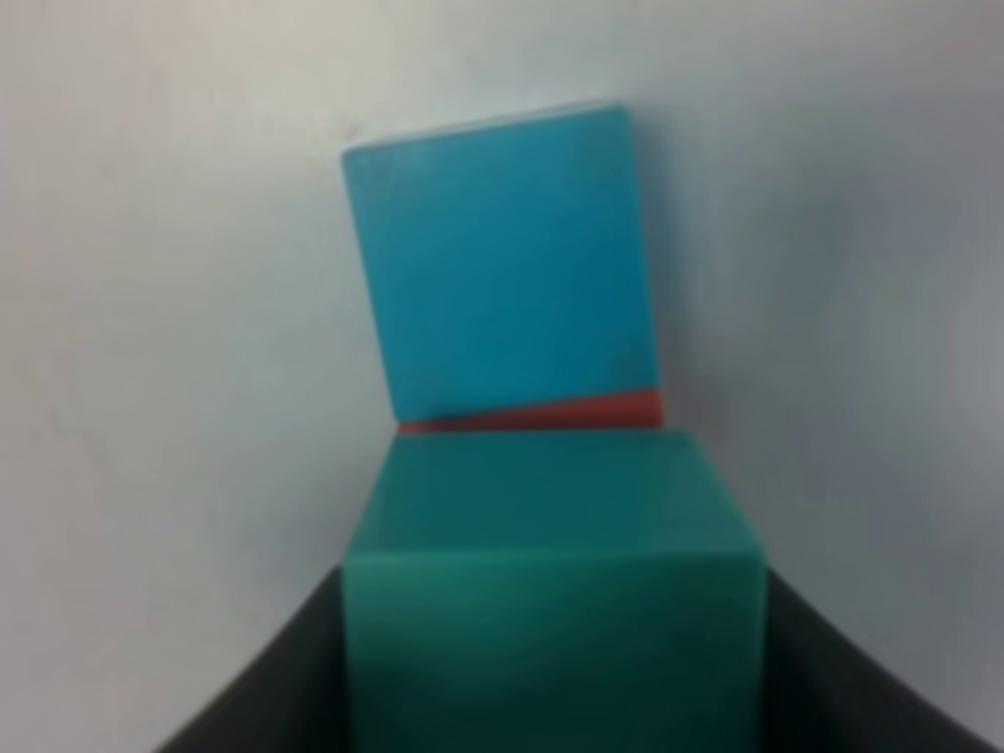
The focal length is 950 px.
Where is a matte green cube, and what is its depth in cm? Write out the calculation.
Position in the image: (556, 589)
Opposite edges: (344, 592), (764, 592)
Size in the image = 764 − 344 = 420 px
Physical size ≈ 5.1 cm
Depth = focal length × physical size / size in the image = 950 × 5.1 / 420 = 11.5 cm
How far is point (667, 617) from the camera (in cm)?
11.6
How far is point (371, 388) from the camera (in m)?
0.180
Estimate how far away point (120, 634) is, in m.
0.192
